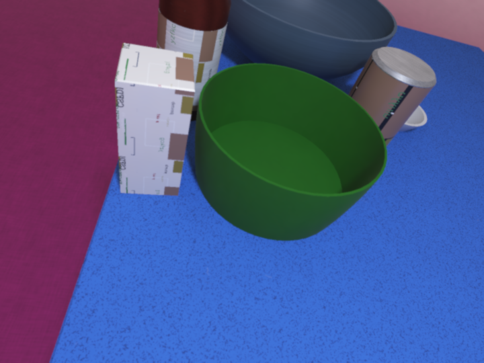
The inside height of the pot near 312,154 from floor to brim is 7.0 cm.
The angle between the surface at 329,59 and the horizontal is 78°.
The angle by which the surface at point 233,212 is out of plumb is 8°.
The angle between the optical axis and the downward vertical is 43°.
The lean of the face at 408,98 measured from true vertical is 0°.
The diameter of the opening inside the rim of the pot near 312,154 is 16.9 cm.
